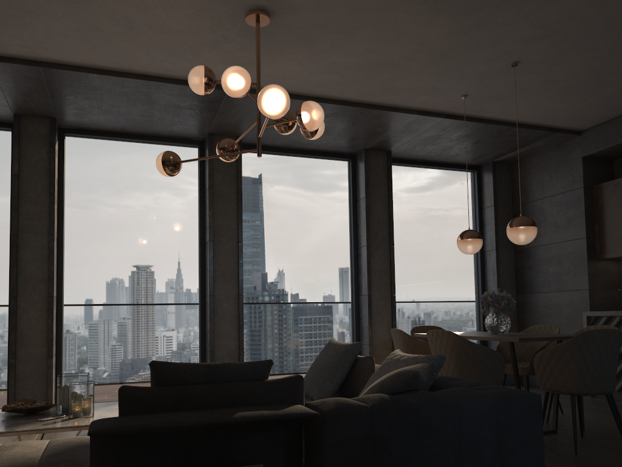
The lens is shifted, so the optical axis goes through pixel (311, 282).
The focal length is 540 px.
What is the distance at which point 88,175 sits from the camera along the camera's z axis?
5.78 meters

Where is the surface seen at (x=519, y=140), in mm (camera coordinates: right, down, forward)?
(2498, -1698, 6423)

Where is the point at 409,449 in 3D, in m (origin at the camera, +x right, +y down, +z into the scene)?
(0.41, 0.70, 2.24)

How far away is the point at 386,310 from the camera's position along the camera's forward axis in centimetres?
660

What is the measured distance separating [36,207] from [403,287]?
4.35 m

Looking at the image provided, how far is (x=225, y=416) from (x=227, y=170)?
14.4ft

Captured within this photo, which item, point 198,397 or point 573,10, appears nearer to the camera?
point 198,397

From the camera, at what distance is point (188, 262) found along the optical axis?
6082 mm

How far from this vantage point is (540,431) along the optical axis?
8.13 ft

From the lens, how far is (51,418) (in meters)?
3.46

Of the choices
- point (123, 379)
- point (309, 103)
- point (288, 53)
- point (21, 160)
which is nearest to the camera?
point (309, 103)

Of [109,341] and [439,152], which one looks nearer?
[109,341]

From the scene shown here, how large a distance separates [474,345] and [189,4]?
10.1 ft

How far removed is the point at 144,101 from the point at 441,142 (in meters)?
3.43

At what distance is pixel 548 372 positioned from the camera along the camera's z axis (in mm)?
3781

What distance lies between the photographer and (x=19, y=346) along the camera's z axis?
5.21 meters

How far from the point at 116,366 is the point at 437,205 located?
4.53m

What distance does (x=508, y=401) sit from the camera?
8.03ft

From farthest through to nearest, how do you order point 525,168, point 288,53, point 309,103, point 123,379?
point 525,168, point 123,379, point 288,53, point 309,103

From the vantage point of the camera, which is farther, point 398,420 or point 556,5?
point 556,5

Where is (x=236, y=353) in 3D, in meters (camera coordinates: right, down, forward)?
(-0.82, 0.78, 5.93)

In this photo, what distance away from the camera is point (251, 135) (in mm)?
6053

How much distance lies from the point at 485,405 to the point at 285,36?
10.0 feet
